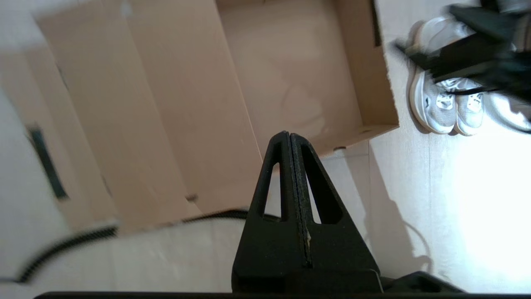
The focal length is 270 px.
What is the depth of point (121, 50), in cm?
48.6
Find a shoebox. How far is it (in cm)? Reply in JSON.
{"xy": [170, 80], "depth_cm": 49.4}
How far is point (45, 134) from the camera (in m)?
0.51
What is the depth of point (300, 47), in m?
0.61
